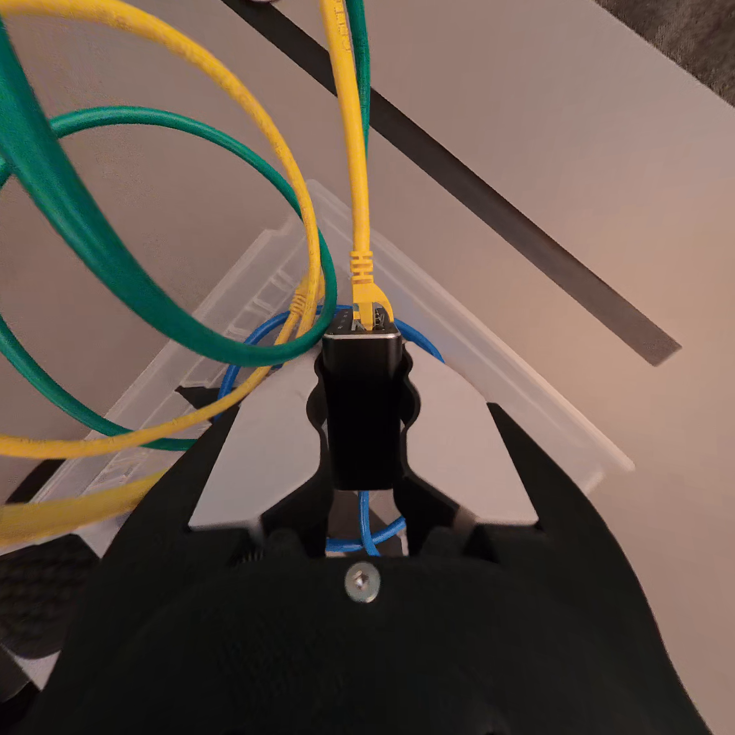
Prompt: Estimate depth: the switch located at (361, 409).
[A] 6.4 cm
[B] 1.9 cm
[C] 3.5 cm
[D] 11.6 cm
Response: [D] 11.6 cm

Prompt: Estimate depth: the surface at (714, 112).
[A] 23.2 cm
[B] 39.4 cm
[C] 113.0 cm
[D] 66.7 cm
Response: [A] 23.2 cm

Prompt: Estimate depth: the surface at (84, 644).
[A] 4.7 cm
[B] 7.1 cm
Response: [A] 4.7 cm

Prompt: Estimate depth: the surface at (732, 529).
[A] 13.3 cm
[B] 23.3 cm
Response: [B] 23.3 cm

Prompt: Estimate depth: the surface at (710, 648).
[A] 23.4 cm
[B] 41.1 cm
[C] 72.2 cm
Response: [A] 23.4 cm

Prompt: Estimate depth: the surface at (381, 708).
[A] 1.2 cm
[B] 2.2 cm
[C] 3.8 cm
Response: [C] 3.8 cm

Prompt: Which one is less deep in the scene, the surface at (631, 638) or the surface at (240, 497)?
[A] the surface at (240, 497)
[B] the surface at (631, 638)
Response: [B] the surface at (631, 638)

